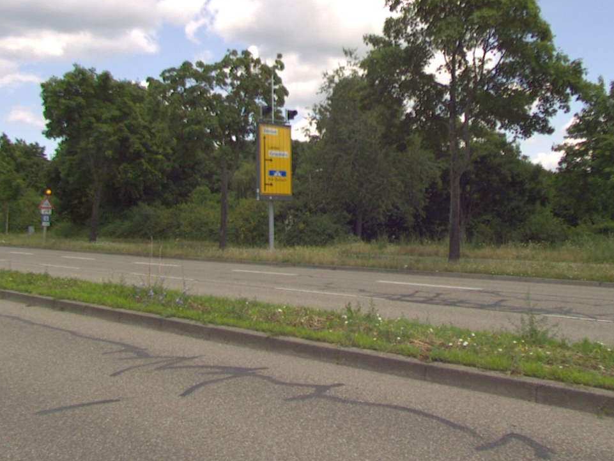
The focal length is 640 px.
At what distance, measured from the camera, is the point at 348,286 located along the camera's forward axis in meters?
16.6

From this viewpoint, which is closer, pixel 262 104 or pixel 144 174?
pixel 262 104

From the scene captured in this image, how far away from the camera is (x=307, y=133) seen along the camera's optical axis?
35662 millimetres

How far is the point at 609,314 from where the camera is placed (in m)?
10.6

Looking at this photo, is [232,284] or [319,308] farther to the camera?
[232,284]

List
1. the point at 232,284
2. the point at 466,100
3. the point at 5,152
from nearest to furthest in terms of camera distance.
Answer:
1. the point at 232,284
2. the point at 466,100
3. the point at 5,152

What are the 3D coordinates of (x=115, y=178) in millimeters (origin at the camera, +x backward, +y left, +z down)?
(-41694, 12376, -3269)

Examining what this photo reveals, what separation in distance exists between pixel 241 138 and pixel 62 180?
85.2 feet

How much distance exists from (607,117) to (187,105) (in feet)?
76.3

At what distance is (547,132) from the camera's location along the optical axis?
20.9m

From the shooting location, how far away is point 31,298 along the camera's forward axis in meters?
11.0

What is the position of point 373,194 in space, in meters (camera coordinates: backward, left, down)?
(-33.11, -3.47, -1.81)

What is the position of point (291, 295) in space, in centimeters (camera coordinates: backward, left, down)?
(-1348, 32, 133)

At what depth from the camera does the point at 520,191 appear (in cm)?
4493

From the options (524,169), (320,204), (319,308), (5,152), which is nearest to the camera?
(319,308)

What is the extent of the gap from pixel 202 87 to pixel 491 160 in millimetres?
19489

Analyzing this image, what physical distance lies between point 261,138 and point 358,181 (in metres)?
9.16

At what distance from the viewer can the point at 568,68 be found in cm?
1919

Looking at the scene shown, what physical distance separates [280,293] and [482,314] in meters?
5.15

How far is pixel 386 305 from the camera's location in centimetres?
1181

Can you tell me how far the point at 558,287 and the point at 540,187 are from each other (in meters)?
27.2

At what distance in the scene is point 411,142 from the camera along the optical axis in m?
25.1

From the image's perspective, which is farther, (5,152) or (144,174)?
(5,152)
